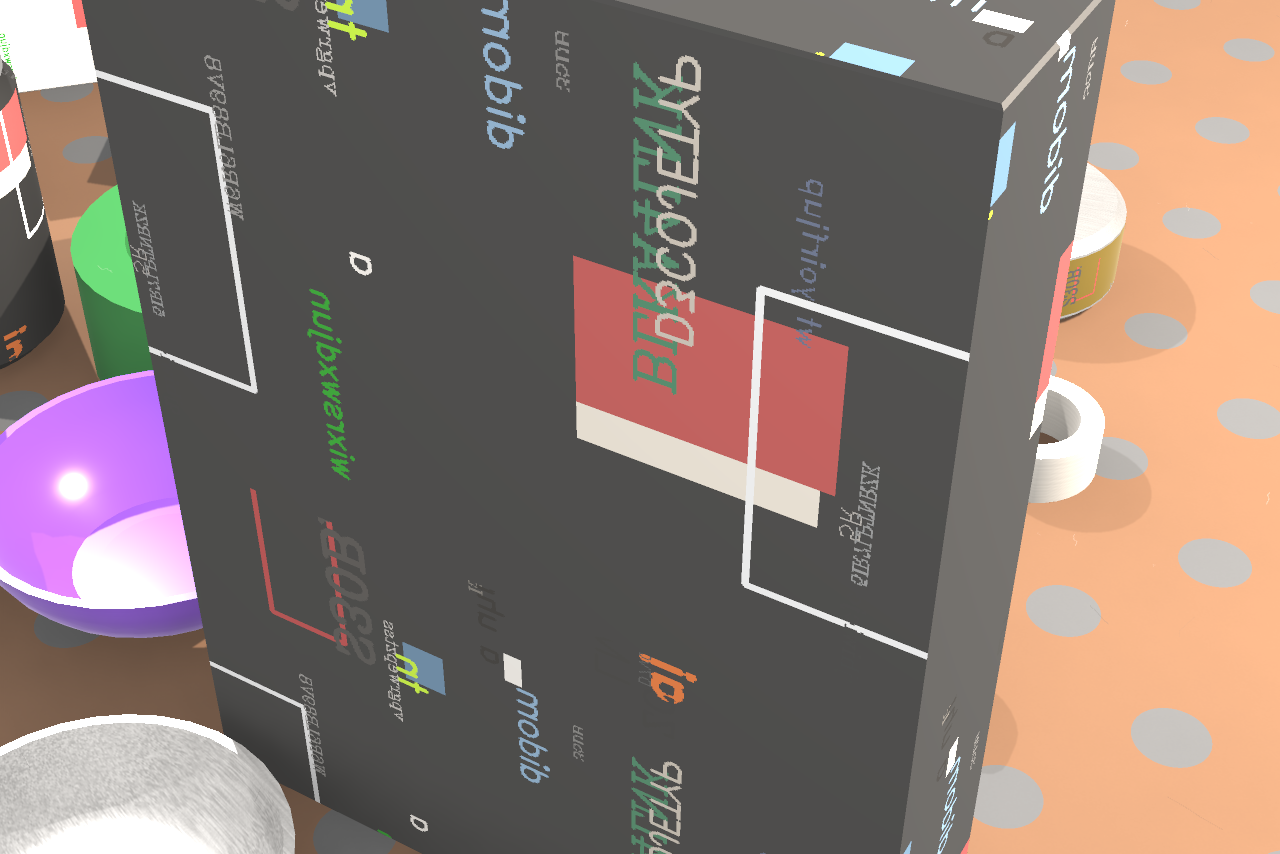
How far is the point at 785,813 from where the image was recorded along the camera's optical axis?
42.9 centimetres

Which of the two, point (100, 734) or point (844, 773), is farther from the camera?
point (100, 734)

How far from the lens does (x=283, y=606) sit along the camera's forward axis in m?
0.489

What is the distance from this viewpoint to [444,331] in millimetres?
399

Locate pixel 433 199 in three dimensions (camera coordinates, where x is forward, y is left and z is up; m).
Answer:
(0.379, 0.041, 0.045)

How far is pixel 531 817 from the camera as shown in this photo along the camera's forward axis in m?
0.483

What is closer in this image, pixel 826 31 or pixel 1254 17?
pixel 826 31

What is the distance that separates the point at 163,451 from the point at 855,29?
0.377 m

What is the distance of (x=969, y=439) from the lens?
351mm

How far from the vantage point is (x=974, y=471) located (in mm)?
362

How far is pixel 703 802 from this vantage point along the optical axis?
1.451 ft

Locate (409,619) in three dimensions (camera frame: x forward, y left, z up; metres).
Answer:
(0.463, 0.056, -0.047)

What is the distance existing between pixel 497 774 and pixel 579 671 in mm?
56

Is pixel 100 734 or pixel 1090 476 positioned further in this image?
pixel 1090 476

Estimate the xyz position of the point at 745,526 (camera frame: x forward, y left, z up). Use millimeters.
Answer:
(384, -21, -20)

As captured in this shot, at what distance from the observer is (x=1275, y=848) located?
0.525 m

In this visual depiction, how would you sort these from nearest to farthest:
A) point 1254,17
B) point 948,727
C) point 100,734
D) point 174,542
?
point 948,727, point 100,734, point 174,542, point 1254,17

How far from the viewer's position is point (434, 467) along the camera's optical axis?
0.425m

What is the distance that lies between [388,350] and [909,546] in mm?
123

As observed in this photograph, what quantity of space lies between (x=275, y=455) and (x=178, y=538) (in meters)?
0.176

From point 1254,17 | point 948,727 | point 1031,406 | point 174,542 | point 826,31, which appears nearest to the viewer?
point 826,31

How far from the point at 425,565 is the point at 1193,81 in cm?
55.3

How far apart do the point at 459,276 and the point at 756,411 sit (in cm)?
6.9
